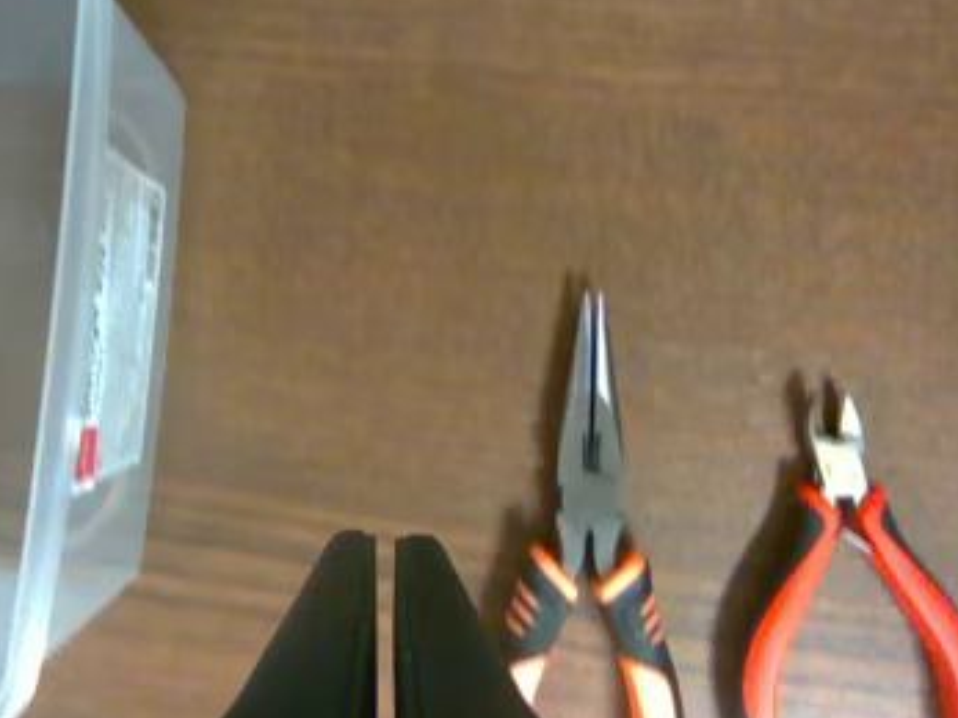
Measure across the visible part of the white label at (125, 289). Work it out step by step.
True size ≈ 8.0 cm
Endpoints: (108, 473), (137, 168)
Apparent size = √((137 − 108)² + (473 − 168)²) = 306 px
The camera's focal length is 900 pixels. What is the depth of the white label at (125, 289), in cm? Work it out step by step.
Distance from the camera = focal length × true size ÷ apparent size = 900 × 8.0 ÷ 306 = 23.5 cm
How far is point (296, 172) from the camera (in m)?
0.290
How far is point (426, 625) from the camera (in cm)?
7.1
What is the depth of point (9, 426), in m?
0.289
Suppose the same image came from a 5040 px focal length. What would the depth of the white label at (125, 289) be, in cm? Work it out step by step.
Distance from the camera = focal length × true size ÷ apparent size = 5040 × 8.0 ÷ 306 = 131.8 cm
